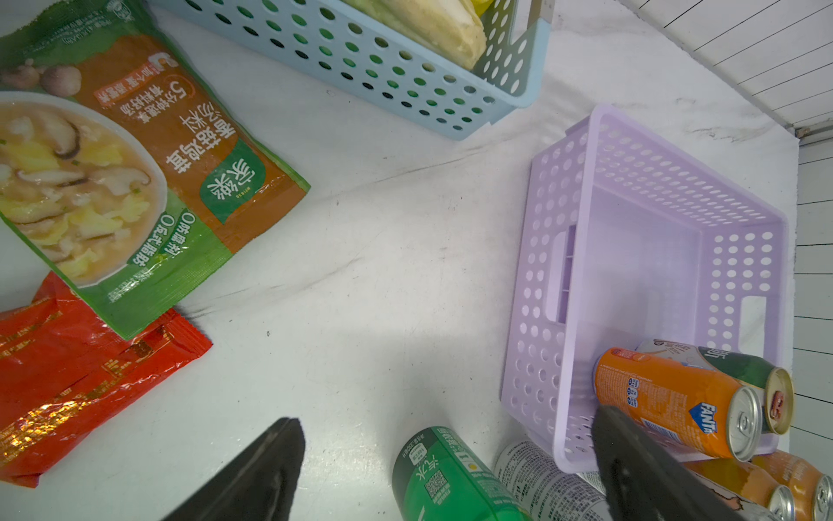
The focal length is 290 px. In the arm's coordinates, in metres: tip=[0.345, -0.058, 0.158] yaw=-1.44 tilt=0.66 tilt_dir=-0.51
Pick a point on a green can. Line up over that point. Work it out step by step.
Green can: pixel (447, 487)
Going straight down, the gripper lands at: (352, 341)
Error right in the image ≈ 0.046 m
Error up in the image ≈ -0.076 m
Image right, in the arm's axes = (cos(yaw), sin(yaw)) = (cos(-1.44), sin(-1.44)) = (0.130, -0.991)
Image up, in the arm's axes = (-sin(yaw), cos(yaw)) = (0.991, 0.130)
Move = error right × image right + error up × image up = 0.046 × (0.130, -0.991) + (-0.076) × (0.991, 0.130) = (-0.069, -0.055) m
Target = tip + move = (0.345, -0.058) + (-0.069, -0.055) = (0.276, -0.113) m
Distance to move = √((-0.069)² + (-0.055)²) = 0.088 m
Lined up to begin with (within 0.02 m)? 0.088 ≥ 0.02, so no
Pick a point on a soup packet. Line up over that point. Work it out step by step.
Soup packet: pixel (140, 187)
Going straight down, the gripper lands at: (352, 341)
Error right in the image ≈ -0.119 m
Error up in the image ≈ 0.092 m
Image right, in the arm's axes = (cos(yaw), sin(yaw)) = (cos(-1.44), sin(-1.44)) = (0.130, -0.991)
Image up, in the arm's axes = (-sin(yaw), cos(yaw)) = (0.991, 0.130)
Move = error right × image right + error up × image up = -0.119 × (0.130, -0.991) + 0.092 × (0.991, 0.130) = (0.076, 0.130) m
Target = tip + move = (0.345, -0.058) + (0.076, 0.130) = (0.421, 0.072) m
Distance to move = √(0.076² + 0.130²) = 0.151 m
Lined up to begin with (within 0.02 m)? 0.151 ≥ 0.02, so no
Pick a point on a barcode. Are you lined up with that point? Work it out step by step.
Barcode: pixel (666, 431)
Going straight down, the gripper lands at: (352, 341)
Error right in the image ≈ 0.246 m
Error up in the image ≈ -0.078 m
Image right, in the arm's axes = (cos(yaw), sin(yaw)) = (cos(-1.44), sin(-1.44)) = (0.130, -0.991)
Image up, in the arm's axes = (-sin(yaw), cos(yaw)) = (0.991, 0.130)
Move = error right × image right + error up × image up = 0.246 × (0.130, -0.991) + (-0.078) × (0.991, 0.130) = (-0.045, -0.254) m
Target = tip + move = (0.345, -0.058) + (-0.045, -0.254) = (0.300, -0.312) m
Distance to move = √((-0.045)² + (-0.254)²) = 0.258 m
Lined up (within 0.02 m)? 0.258 ≥ 0.02, so no
